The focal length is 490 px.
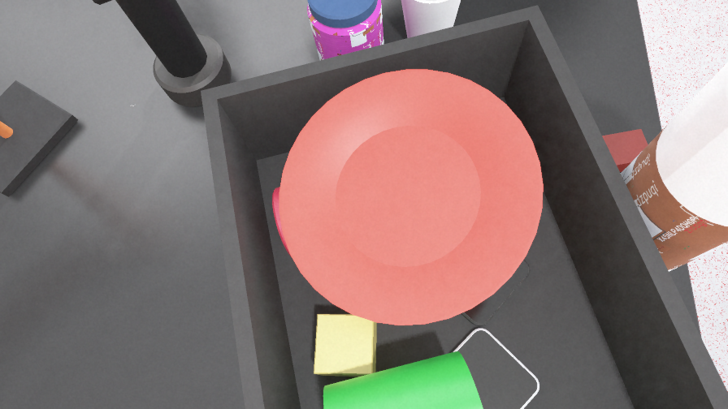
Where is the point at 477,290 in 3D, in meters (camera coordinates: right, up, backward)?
(0.081, -0.062, -0.353)

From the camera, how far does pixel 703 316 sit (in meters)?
1.198

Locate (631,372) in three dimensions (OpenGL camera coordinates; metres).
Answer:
(0.218, -0.137, -0.400)

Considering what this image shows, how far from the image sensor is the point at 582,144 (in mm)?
384

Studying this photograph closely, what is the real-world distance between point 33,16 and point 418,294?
618mm

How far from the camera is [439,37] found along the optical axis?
42.1cm

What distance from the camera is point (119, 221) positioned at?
517 mm

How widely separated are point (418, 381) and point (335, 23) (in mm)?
313

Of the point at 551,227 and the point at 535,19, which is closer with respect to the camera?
the point at 535,19

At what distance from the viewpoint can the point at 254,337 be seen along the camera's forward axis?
1.134 feet

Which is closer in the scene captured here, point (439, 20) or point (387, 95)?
point (387, 95)

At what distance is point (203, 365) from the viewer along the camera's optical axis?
0.456 metres

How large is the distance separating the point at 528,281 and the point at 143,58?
505mm

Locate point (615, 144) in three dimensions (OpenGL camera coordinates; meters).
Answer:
(0.245, 0.059, -0.480)

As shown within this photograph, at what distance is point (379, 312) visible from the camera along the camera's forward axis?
14.38 inches

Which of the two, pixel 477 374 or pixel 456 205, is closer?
pixel 456 205

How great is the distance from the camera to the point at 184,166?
1.752ft

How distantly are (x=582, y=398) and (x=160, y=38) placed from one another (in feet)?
1.660

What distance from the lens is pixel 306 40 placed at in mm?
582

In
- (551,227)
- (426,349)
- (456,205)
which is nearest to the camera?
(456,205)

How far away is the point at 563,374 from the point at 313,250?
24.2 centimetres

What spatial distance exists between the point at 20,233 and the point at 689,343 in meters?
0.612

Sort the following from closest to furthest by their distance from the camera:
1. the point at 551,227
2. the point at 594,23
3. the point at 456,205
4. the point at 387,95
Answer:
1. the point at 456,205
2. the point at 387,95
3. the point at 551,227
4. the point at 594,23
